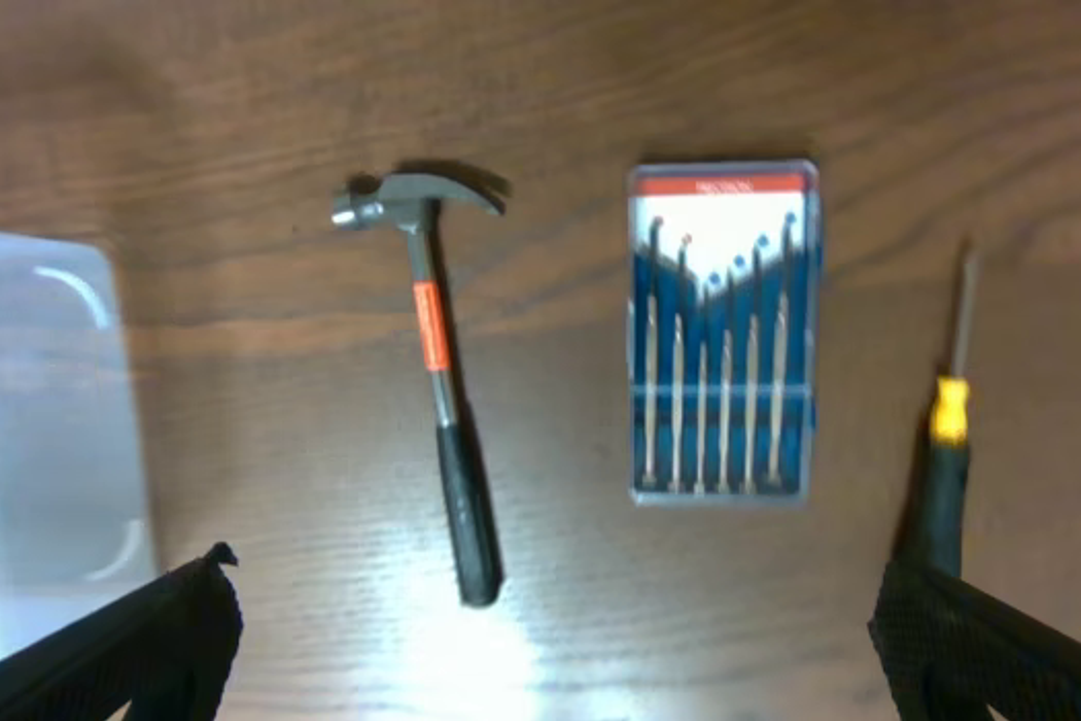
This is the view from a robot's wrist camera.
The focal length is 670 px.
In camera coordinates, the hammer located at 406,196 has a depth of 260 mm.
The screwdriver-set case located at 723,217 has a width of 71 mm.
The overall length of the screwdriver-set case located at 723,217 works out to 133 mm.
